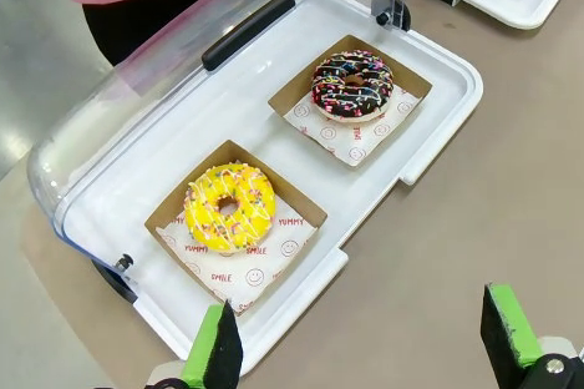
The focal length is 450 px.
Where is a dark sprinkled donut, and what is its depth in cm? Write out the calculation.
Position in the image: (351, 84)
Opposite edges: (313, 86), (392, 86)
Size in pixels = 392 - 313 = 79 px
Actual size: about 9.0 cm
Depth = focal length * actual size / size in pixels = 450 * 9.0 / 79 = 51.3 cm
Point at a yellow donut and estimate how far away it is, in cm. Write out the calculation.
Position in the image: (240, 185)
Opposite edges: (184, 208), (274, 208)
Size in pixels = 274 - 184 = 90 px
Actual size: about 9.2 cm
Depth = focal length * actual size / size in pixels = 450 * 9.2 / 90 = 46.0 cm
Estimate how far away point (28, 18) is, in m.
1.953
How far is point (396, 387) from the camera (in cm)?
38.7
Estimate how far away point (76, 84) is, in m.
1.711
